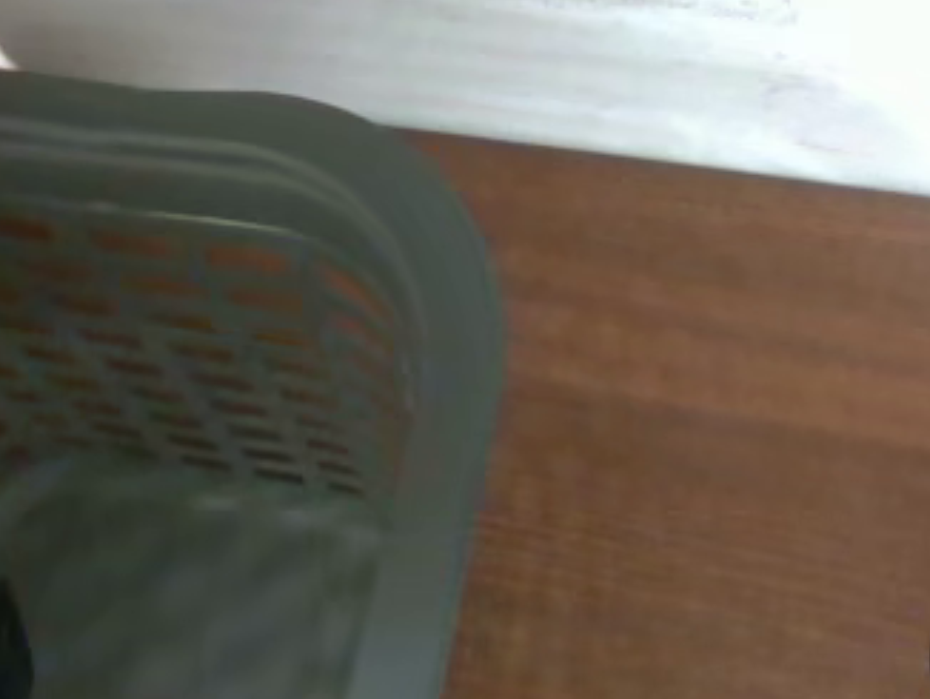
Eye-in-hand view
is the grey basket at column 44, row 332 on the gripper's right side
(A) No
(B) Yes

(A)

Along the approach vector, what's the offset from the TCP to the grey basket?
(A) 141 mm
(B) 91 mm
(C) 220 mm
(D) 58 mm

(C)

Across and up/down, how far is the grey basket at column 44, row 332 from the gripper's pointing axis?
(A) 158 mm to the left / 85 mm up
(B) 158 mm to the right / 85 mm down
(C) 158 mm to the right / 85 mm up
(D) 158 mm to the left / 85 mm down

(D)

